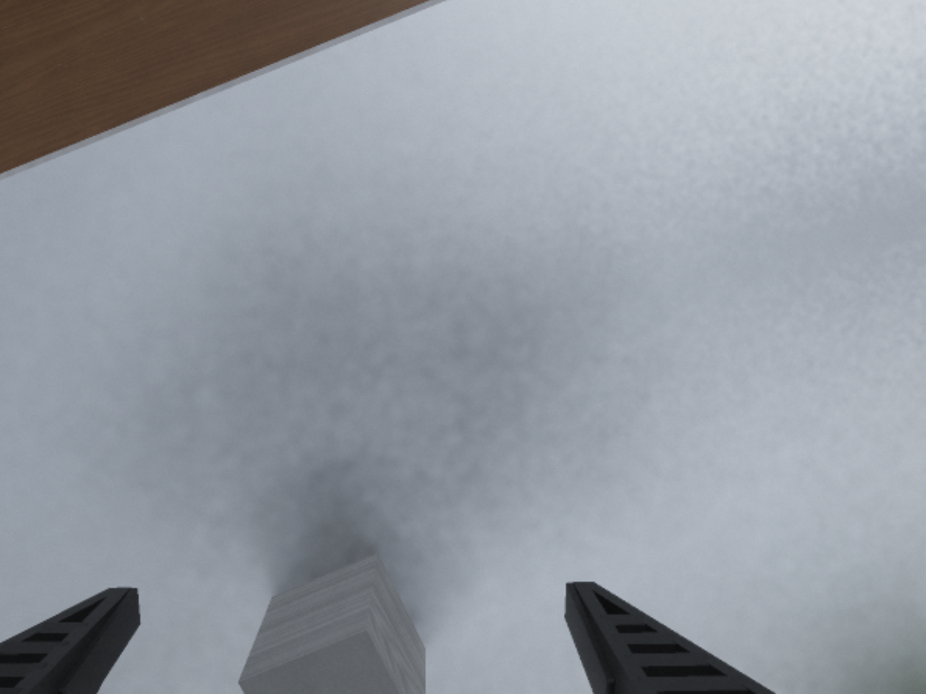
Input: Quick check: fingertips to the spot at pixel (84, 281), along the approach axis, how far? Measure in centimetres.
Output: 3.1 cm
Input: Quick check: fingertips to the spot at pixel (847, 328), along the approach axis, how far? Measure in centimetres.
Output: 2.6 cm
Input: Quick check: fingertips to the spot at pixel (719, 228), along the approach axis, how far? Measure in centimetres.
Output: 2.7 cm
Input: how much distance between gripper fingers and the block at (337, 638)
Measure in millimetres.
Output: 9 mm
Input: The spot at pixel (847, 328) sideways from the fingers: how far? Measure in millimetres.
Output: Right 124 mm
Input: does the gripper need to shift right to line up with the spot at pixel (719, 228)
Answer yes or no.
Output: Yes
